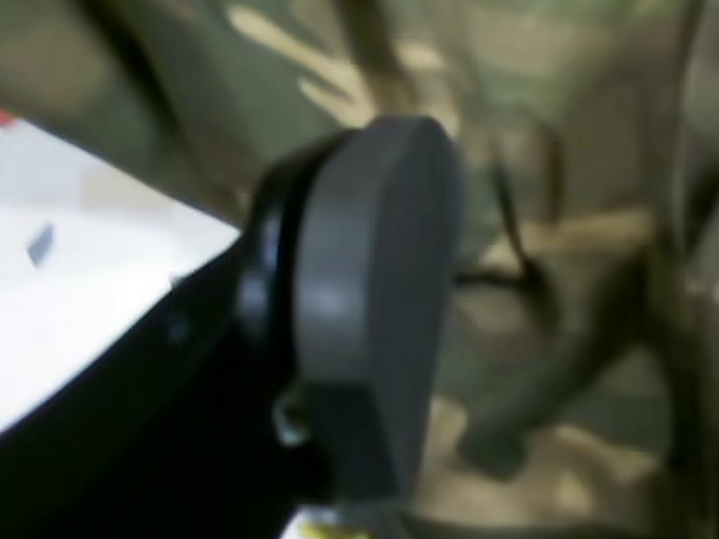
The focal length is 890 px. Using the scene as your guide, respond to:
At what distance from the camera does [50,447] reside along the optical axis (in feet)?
0.239

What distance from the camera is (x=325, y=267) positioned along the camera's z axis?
0.085 meters

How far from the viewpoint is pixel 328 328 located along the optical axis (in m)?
0.084

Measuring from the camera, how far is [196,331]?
0.085 metres

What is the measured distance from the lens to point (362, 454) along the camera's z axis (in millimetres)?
91

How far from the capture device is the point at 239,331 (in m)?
0.086

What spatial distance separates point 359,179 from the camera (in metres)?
0.090

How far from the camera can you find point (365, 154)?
0.093 meters
